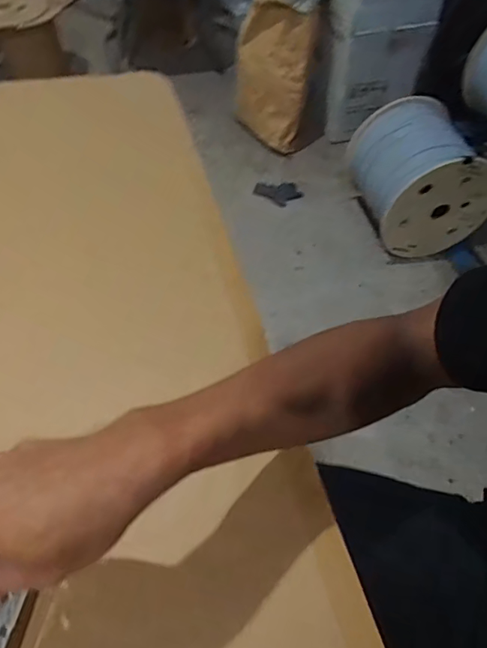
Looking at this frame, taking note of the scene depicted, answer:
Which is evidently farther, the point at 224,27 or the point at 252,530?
the point at 224,27

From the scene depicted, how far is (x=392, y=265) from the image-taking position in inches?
63.25

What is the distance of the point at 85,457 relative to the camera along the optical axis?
0.264 meters

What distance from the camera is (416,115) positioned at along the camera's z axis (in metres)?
1.497

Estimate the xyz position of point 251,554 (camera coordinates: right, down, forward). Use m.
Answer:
(0.006, 0.176, 0.374)

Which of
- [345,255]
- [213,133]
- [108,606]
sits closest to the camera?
[108,606]

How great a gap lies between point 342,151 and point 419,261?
628mm

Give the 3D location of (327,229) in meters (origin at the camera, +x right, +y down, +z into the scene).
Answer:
(0.272, -0.306, 1.669)

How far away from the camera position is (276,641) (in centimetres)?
34.3

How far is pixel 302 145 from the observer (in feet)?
6.360

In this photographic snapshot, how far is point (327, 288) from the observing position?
1543 millimetres

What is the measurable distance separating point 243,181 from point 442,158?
658mm

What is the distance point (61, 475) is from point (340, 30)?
1.920 m

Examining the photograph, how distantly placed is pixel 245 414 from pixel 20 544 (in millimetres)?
140

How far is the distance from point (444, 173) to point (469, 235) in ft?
0.961

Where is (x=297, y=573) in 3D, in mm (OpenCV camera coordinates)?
(40, 188, 369)

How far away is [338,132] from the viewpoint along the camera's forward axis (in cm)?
196.3

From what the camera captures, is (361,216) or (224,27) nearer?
(361,216)

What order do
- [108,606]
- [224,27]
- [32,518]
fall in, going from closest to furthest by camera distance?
[32,518], [108,606], [224,27]

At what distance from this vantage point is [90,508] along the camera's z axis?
25.0cm

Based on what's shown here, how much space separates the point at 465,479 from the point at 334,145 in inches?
52.52

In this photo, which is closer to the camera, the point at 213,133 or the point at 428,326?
the point at 428,326

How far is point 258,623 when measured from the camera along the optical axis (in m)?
0.348
